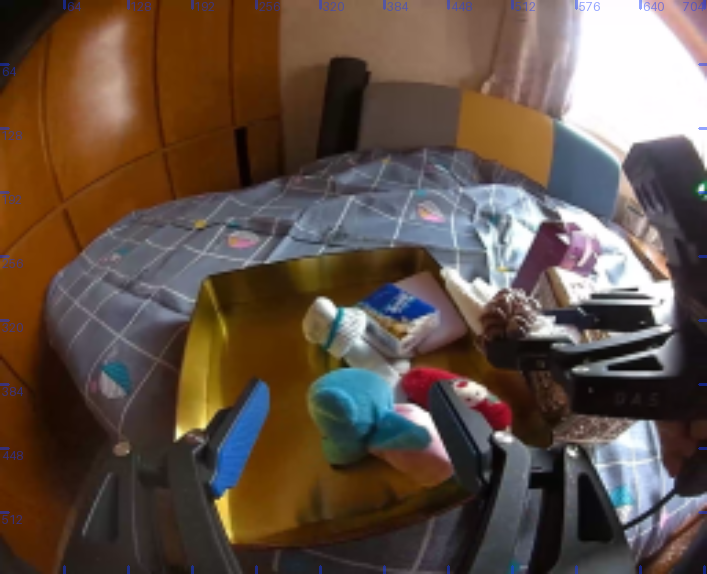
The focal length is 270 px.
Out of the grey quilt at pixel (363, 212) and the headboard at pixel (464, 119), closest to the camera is the grey quilt.
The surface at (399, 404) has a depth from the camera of 0.18 m.
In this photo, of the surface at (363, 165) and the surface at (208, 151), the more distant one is the surface at (208, 151).
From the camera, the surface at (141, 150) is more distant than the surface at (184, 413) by 0.36 m.
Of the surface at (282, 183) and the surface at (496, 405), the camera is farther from the surface at (282, 183).
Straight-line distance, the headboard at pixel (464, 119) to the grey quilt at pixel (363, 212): 0.70 m.
